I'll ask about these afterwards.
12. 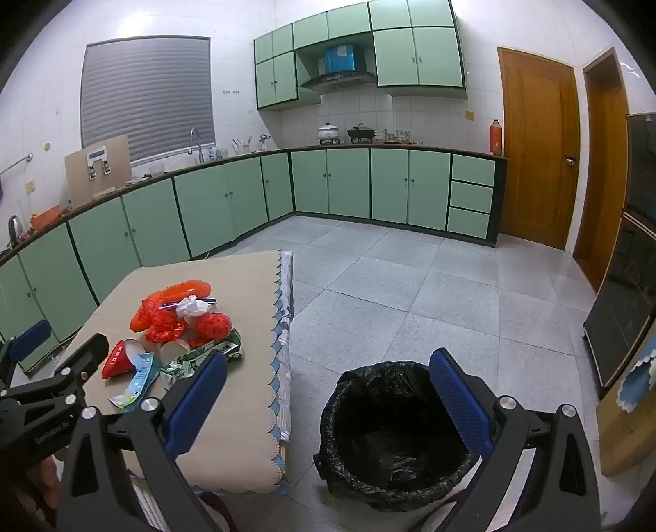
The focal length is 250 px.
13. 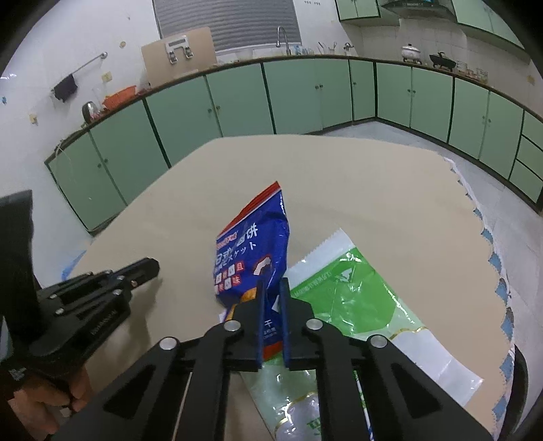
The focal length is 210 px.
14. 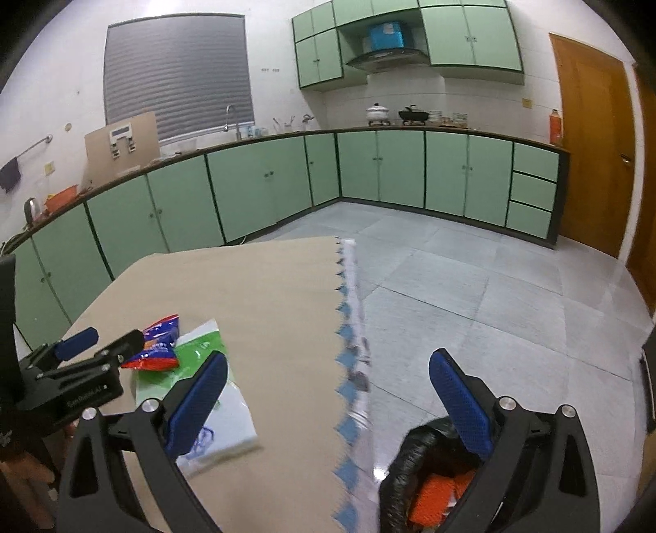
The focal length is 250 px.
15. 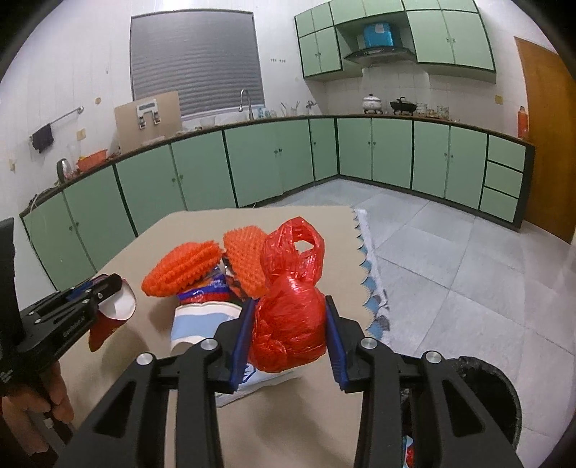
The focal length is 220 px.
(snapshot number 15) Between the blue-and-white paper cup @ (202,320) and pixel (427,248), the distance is 4 ft.
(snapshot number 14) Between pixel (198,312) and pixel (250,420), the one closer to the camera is pixel (250,420).
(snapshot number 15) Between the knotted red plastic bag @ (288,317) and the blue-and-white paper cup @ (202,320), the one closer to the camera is the knotted red plastic bag.
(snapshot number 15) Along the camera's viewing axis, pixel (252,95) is 7 ft out.
